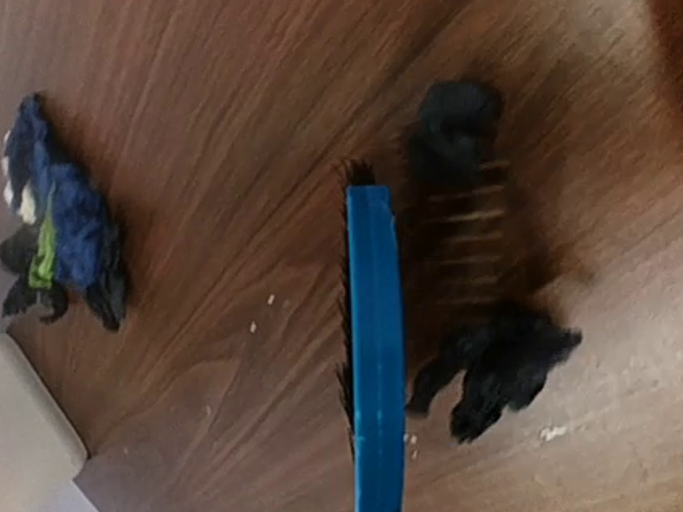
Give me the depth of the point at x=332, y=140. Approximately 15.8 cm.
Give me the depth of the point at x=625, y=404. Approximately 13.6 cm.
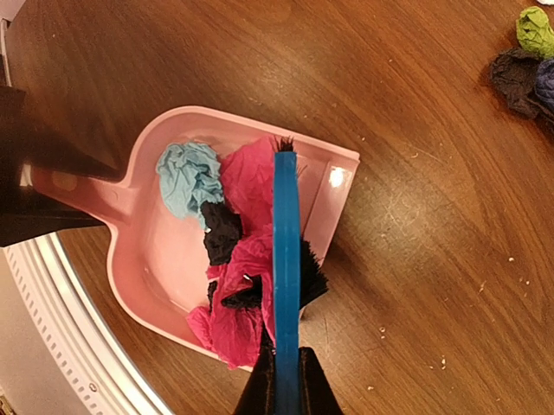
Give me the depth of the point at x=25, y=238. Approximately 12.3 cm.
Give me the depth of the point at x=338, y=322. Approximately 16.3 cm.
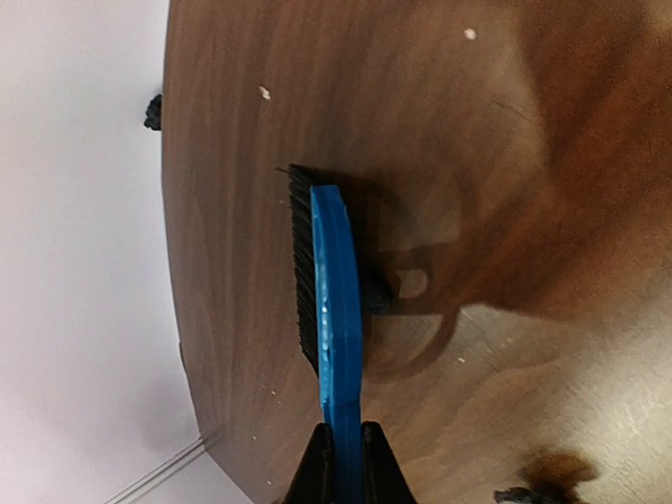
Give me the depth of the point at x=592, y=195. Approximately 7.1 cm.
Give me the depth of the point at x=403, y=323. Approximately 13.0 cm.
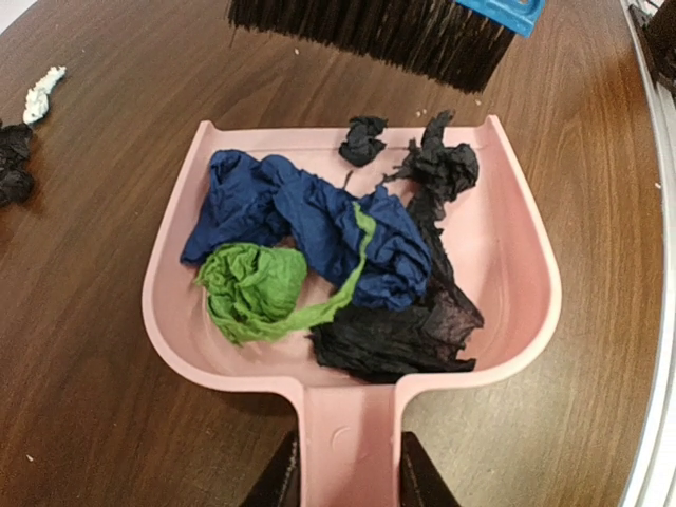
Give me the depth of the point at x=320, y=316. Approximately 11.0 cm.
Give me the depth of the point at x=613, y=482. Approximately 12.4 cm.
